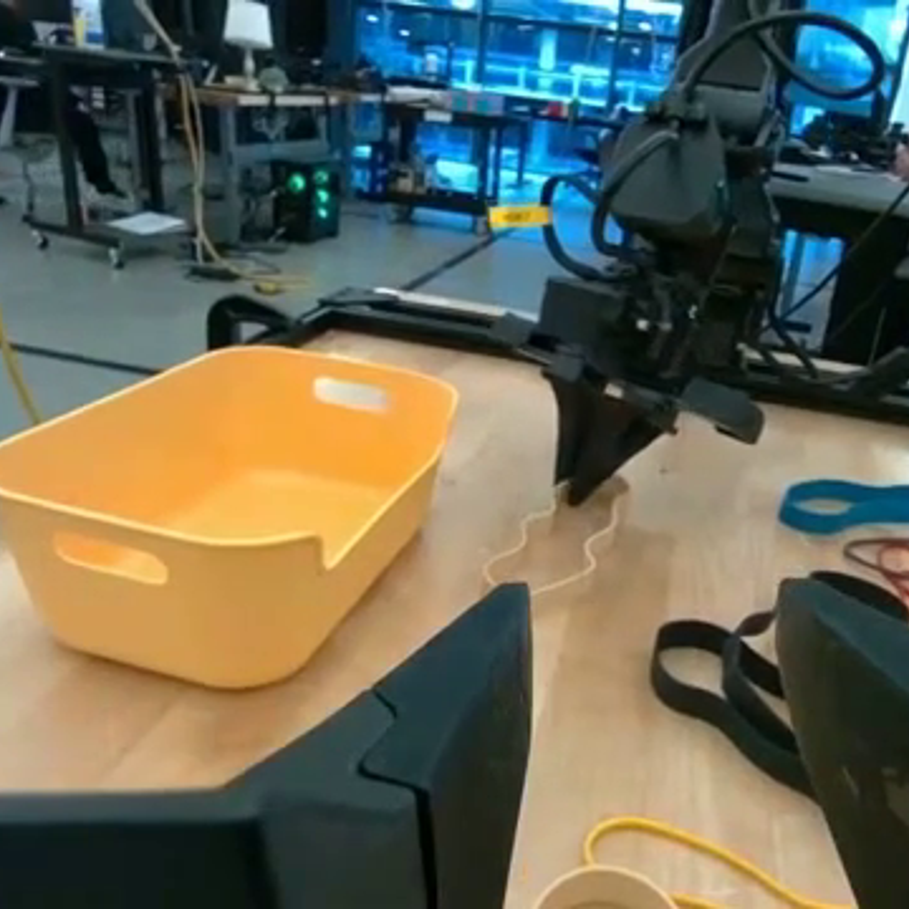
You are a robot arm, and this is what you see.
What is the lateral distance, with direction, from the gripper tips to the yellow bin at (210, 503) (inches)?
Left: 8.2 in.
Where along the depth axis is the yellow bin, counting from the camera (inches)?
17.5 in.
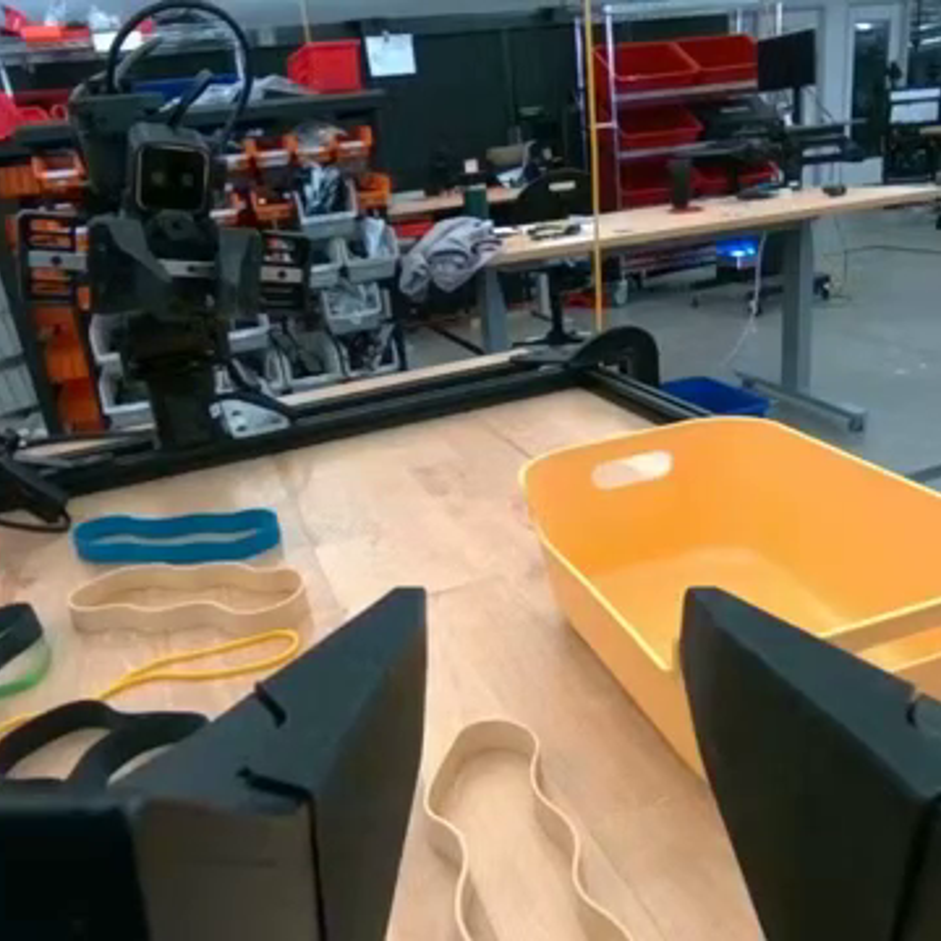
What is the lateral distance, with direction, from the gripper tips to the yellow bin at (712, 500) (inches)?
Right: 4.7 in.
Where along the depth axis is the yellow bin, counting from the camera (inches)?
18.3 in.
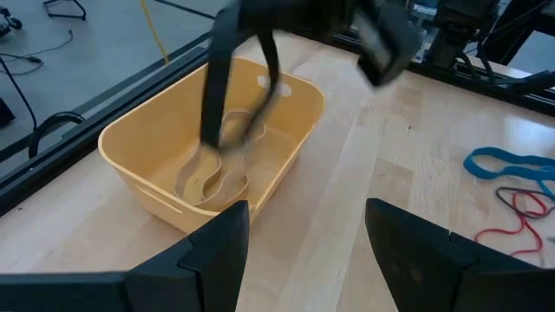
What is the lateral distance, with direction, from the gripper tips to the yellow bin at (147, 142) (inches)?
Left: 5.6 in.
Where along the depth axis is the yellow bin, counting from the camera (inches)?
10.9 in.
